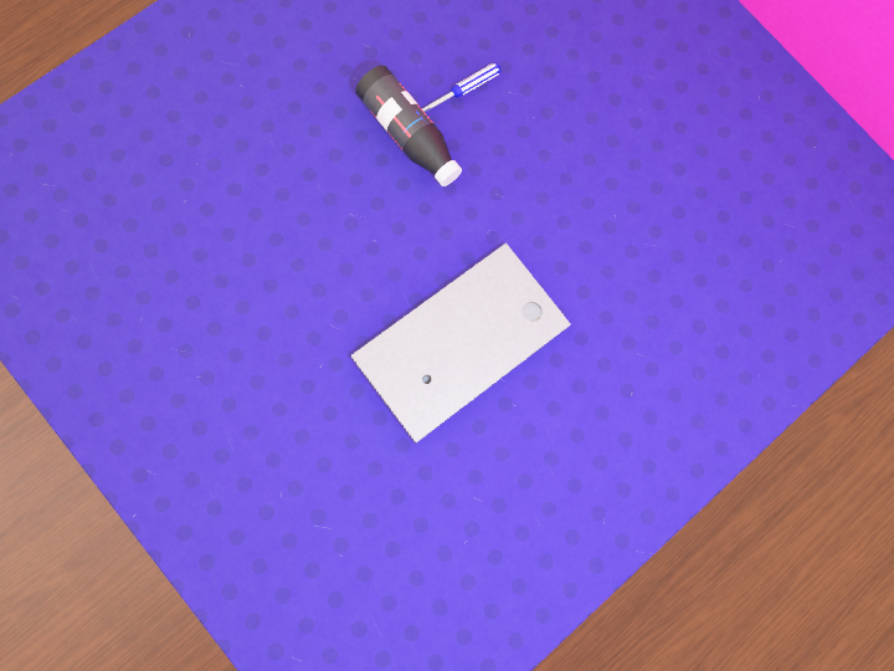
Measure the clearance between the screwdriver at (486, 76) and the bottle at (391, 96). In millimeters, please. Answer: 9
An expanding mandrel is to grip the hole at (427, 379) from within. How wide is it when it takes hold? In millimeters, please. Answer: 10
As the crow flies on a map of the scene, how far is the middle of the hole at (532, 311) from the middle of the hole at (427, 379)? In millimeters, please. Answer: 142
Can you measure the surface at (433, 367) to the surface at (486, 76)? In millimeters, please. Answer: 362
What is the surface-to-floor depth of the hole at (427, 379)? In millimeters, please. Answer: 16
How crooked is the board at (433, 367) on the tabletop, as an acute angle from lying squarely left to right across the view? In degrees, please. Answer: 37
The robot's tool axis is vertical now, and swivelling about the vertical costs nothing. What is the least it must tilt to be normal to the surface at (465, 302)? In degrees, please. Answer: 0
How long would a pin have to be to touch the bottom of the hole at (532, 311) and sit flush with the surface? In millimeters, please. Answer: 7
